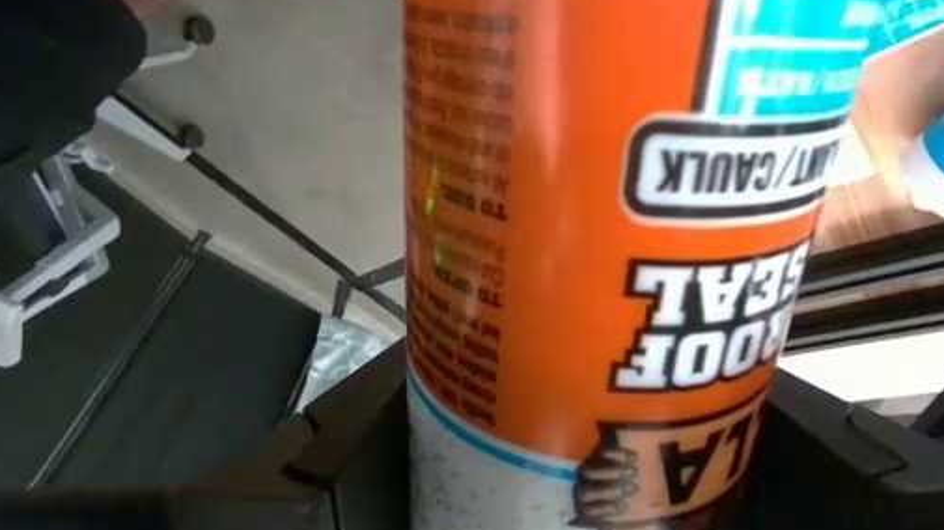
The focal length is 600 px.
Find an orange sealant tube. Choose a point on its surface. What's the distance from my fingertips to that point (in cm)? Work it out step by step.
Where the fingertips would meet: at (563, 353), depth ≈ 10.9 cm
Orange sealant tube: at (635, 47), depth ≈ 4.8 cm
Ahead = object depth - fingertip depth = 4.8 - 10.9 = -6.1 cm
Right of the fingertips ≈ 0.0 cm
Down from the fingertips ≈ -3.5 cm
Distance = √(ahead² + right² + down²) = √((-6.1)² + 0.0² + (-3.5)²) = 7.0 cm
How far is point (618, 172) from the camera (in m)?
0.052
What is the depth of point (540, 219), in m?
0.055
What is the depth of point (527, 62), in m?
0.051
